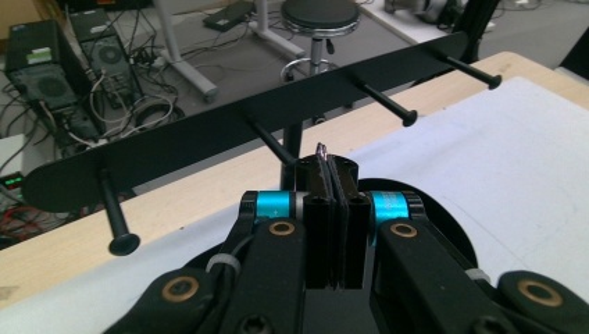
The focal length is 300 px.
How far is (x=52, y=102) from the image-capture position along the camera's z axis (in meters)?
1.160

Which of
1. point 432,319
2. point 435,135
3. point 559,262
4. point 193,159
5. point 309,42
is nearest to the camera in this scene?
point 432,319

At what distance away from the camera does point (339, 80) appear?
0.161m

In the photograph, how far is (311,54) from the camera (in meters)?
1.316

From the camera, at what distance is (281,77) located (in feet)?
5.081

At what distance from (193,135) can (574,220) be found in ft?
1.341

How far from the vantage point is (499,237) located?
31.2 centimetres

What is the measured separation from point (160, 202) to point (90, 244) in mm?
80

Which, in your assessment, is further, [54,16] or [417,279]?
[54,16]

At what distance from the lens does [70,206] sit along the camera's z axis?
119mm

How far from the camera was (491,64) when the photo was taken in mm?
582

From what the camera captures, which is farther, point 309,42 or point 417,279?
point 309,42

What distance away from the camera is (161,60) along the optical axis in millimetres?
1709

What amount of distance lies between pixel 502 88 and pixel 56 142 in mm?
1515

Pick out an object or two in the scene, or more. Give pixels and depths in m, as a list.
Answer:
- rack (266, 114): 0.147 m

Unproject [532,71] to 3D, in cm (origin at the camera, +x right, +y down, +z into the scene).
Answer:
(45.2, -18.1, 56.8)

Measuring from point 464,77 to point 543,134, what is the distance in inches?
7.03

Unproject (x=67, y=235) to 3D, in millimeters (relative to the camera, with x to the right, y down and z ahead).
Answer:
(-246, 74, 324)
